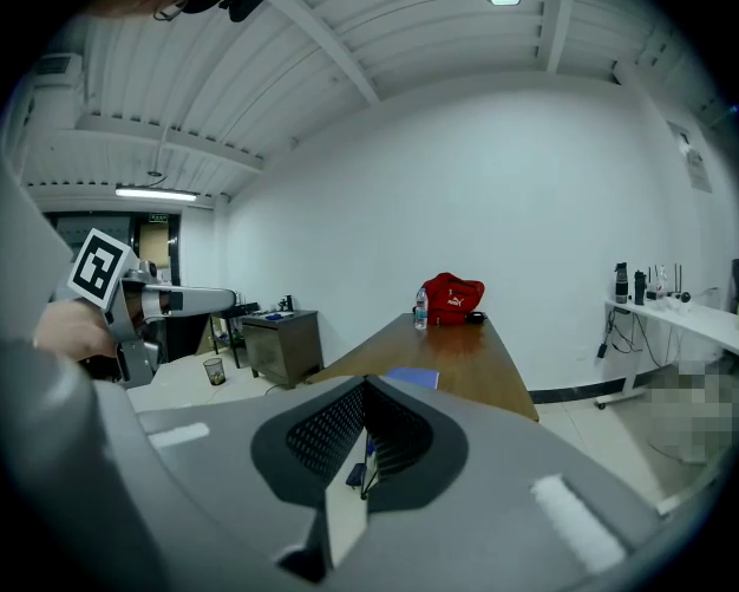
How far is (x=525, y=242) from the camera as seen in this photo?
35.02 inches

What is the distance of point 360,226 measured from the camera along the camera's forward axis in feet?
4.594

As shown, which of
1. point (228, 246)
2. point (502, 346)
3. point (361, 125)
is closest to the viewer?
point (502, 346)

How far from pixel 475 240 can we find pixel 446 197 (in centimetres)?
35.1

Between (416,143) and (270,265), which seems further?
(270,265)

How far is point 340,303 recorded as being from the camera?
5.237 ft

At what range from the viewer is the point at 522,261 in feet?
3.013

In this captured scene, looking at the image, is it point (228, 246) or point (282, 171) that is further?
point (228, 246)

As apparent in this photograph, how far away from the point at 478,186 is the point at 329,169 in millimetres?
1303

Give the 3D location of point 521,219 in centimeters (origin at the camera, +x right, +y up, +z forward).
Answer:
(96.7, 48.3, 87.9)

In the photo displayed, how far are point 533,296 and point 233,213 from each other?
3.960 metres

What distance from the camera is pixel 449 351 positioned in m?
0.618

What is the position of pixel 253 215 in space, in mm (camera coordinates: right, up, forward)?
(-1640, 1126, 2118)

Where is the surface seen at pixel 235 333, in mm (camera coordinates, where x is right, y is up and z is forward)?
(-1933, -556, 2198)

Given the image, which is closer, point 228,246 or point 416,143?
point 416,143

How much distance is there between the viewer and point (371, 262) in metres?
1.404

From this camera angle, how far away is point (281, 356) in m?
1.416

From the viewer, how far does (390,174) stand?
122.5cm

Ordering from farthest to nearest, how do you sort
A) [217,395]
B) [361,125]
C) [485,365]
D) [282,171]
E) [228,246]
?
[228,246] > [282,171] > [217,395] > [361,125] > [485,365]

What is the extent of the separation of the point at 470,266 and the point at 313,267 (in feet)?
4.473

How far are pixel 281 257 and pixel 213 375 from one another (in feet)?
5.198

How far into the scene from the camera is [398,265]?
4.277ft

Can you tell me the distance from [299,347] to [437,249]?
1.423 metres
